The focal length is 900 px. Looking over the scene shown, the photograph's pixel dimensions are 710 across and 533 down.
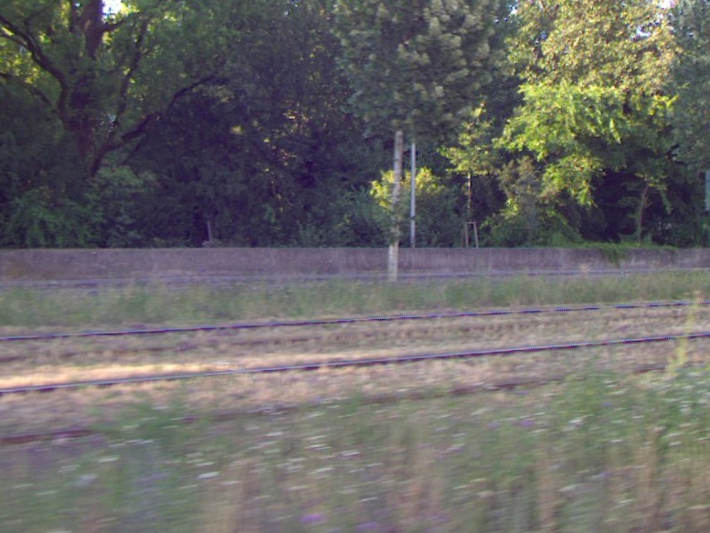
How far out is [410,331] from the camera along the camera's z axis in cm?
1026

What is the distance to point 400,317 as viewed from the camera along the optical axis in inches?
448

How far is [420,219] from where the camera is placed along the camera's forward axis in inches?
1252

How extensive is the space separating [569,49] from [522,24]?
13.7ft

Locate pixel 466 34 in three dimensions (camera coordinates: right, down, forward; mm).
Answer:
(2015, -4056, 16279)

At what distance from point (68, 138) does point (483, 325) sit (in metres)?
18.5

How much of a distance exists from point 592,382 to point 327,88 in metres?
24.2

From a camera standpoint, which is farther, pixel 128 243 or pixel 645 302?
pixel 128 243

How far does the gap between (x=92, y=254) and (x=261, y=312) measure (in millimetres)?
13961

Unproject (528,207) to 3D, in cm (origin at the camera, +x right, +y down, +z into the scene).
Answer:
(692, -232, 3668)

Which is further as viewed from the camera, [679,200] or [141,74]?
[679,200]

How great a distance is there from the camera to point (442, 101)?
1652 cm

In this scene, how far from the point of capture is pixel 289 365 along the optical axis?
7.69m

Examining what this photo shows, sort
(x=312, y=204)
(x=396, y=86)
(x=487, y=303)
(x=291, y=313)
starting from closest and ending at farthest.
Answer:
(x=291, y=313) → (x=487, y=303) → (x=396, y=86) → (x=312, y=204)

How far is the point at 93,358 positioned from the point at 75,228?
1807 cm

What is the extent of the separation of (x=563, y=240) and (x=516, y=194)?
239 cm

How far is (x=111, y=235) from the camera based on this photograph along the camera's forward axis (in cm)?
2587

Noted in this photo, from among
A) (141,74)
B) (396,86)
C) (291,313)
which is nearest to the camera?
(291,313)

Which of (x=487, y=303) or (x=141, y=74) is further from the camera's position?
(x=141, y=74)

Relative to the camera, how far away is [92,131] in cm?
2641

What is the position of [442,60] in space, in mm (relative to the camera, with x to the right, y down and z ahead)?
(1573, -3576, 16186)

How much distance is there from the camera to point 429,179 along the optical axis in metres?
33.2

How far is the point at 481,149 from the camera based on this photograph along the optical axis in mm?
34707
